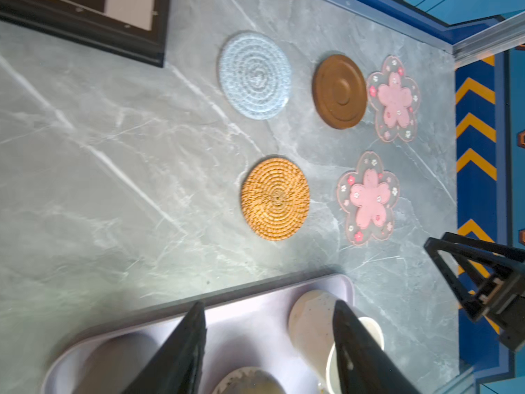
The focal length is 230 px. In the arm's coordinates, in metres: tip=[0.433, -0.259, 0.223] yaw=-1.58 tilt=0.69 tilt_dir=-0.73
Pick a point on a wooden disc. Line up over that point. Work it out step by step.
Wooden disc: at (339, 84)
Going straight down, the gripper lands at: (188, 233)
Offset right in the picture: about 0.228 m
Offset up in the picture: about 0.207 m
Picture right, in the arm's axes = (cos(yaw), sin(yaw)) = (cos(-1.58), sin(-1.58)) = (-0.009, -1.000)
Picture up, in the arm's axes = (-sin(yaw), cos(yaw)) = (1.000, -0.009)
Move = offset right * picture right + offset up * picture up = 0.228 * (-0.009, -1.000) + 0.207 * (1.000, -0.009) = (0.205, -0.230) m
Target = tip + move = (0.433, -0.259) + (0.205, -0.230) = (0.638, -0.489) m
Length of the move = sqrt(0.205^2 + (-0.230)^2) = 0.308 m
Lined up to begin with (within 0.02 m)? 0.308 >= 0.02, so no
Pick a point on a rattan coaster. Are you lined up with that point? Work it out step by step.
Rattan coaster: at (274, 190)
Going straight down, the gripper lands at: (188, 233)
Offset right in the picture: about 0.113 m
Offset up in the picture: about 0.047 m
Picture right, in the arm's axes = (cos(yaw), sin(yaw)) = (cos(-1.58), sin(-1.58)) = (-0.009, -1.000)
Picture up, in the arm's axes = (-sin(yaw), cos(yaw)) = (1.000, -0.009)
Move = offset right * picture right + offset up * picture up = 0.113 * (-0.009, -1.000) + 0.047 * (1.000, -0.009) = (0.046, -0.113) m
Target = tip + move = (0.433, -0.259) + (0.046, -0.113) = (0.479, -0.372) m
Length of the move = sqrt(0.046^2 + (-0.113)^2) = 0.122 m
Lined up (within 0.02 m)? 0.122 >= 0.02, so no
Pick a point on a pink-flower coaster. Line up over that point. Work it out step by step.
Pink-flower coaster: at (367, 188)
Going straight down, the gripper lands at: (188, 233)
Offset right in the picture: about 0.298 m
Offset up in the picture: about 0.050 m
Picture right, in the arm's axes = (cos(yaw), sin(yaw)) = (cos(-1.58), sin(-1.58)) = (-0.009, -1.000)
Picture up, in the arm's axes = (-sin(yaw), cos(yaw)) = (1.000, -0.009)
Move = offset right * picture right + offset up * picture up = 0.298 * (-0.009, -1.000) + 0.050 * (1.000, -0.009) = (0.047, -0.298) m
Target = tip + move = (0.433, -0.259) + (0.047, -0.298) = (0.480, -0.557) m
Length of the move = sqrt(0.047^2 + (-0.298)^2) = 0.302 m
Lined up to begin with (within 0.02 m)? 0.302 >= 0.02, so no
